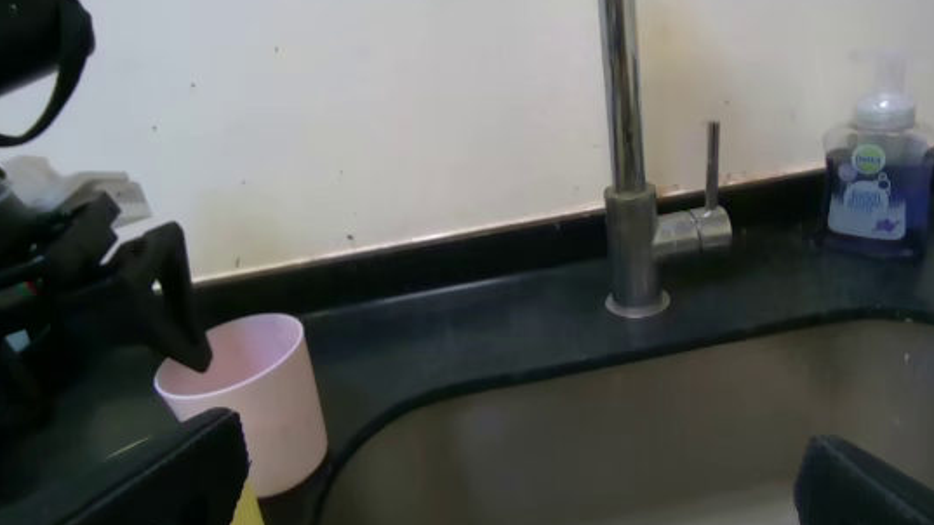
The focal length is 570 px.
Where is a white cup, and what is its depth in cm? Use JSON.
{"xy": [254, 383], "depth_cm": 29.5}
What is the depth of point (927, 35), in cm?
50.5
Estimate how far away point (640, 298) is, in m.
0.442
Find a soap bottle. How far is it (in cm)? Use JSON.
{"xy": [880, 148], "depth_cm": 45.8}
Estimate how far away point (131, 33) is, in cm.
43.9
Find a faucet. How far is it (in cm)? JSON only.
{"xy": [649, 237], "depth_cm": 42.6}
